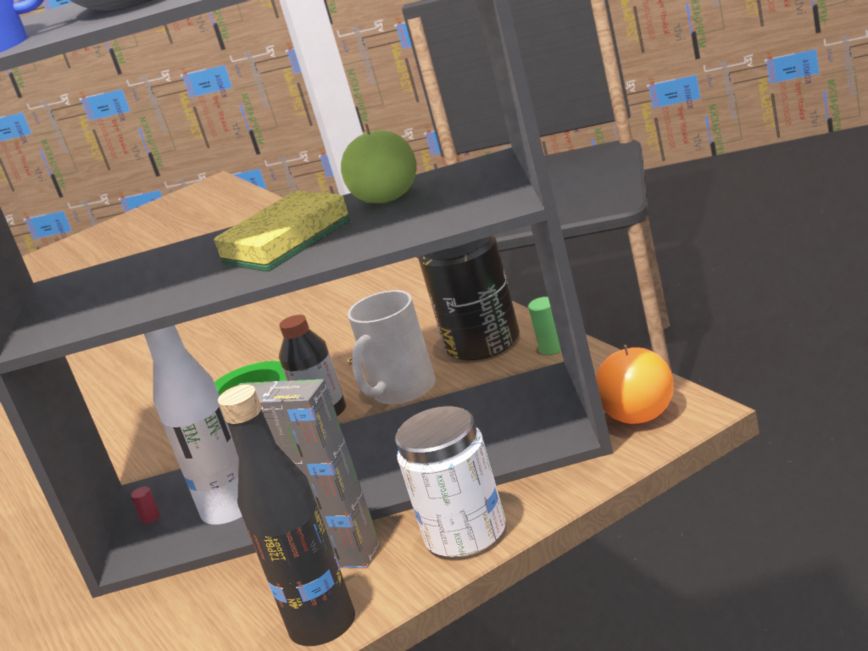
The spot at pixel (564, 277) is how far from the camera (mm)? No need to be exact. Answer in a sentence. Answer: It's roughly 1144mm from the lens.
I'm wondering how far the bottle located at (286, 527) is from the spot at pixel (171, 355). Measure in mm. No need to be exact. Tell me briefly. Answer: Estimated: 254mm.
Range to the bottle located at (286, 527) (mm)? No need to be exact. Tell me briefly. Answer: Around 1033mm.
What depth would a depth sensor at the camera report for the spot at pixel (533, 431) (mm)? No need to be exact. Answer in a sentence. Answer: Its depth is about 1276mm.
What's the range from the camera to the jar located at (450, 481) (mm)? No need to be exact. Tell me briefly. Answer: 1100mm.
Give the depth of the spot at pixel (191, 344) relative to the camera. Measure in mm. No need to be exact. Tell me briefly. Answer: Maybe 1706mm.
Would the spot at pixel (171, 355) be farther from the viewpoint than the spot at pixel (274, 536)? (yes/no) Answer: yes
